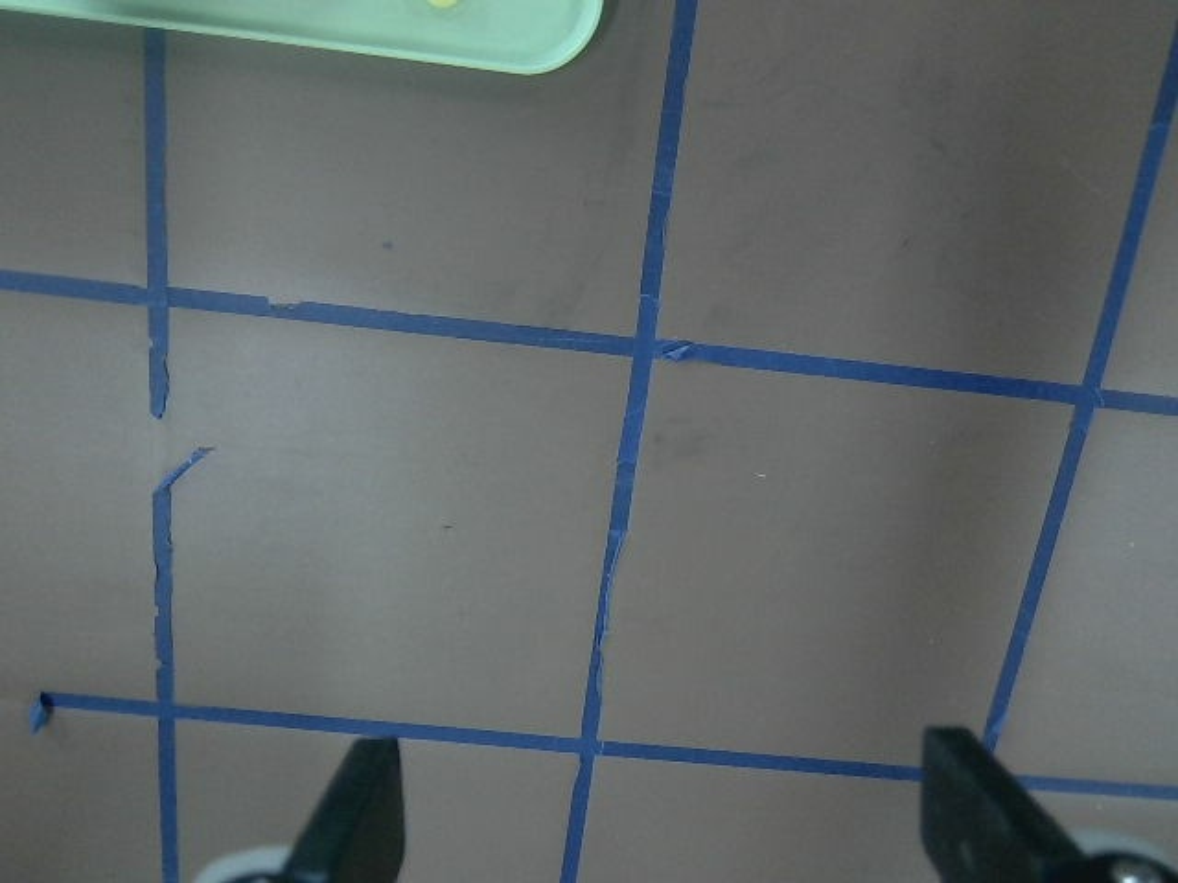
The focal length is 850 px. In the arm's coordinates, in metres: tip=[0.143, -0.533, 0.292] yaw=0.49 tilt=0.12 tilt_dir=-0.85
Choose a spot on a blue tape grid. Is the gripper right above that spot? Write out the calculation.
Blue tape grid: pixel (157, 295)
Going straight down, the gripper lands at: (604, 433)
Error right in the image: about -0.221 m
Error up in the image: about 0.077 m
Image right, in the arm's axes = (cos(yaw), sin(yaw)) = (cos(0.49), sin(0.49)) = (0.882, 0.471)
Image up, in the arm's axes = (-sin(yaw), cos(yaw)) = (-0.471, 0.882)
Move = error right * image right + error up * image up = -0.221 * (0.882, 0.471) + 0.077 * (-0.471, 0.882) = (-0.231, -0.036) m
New position = tip + move = (0.143, -0.533) + (-0.231, -0.036) = (-0.088, -0.569) m
Distance to move = sqrt((-0.231)^2 + (-0.036)^2) = 0.234 m
Lined up (within 0.02 m)? 0.234 >= 0.02, so no
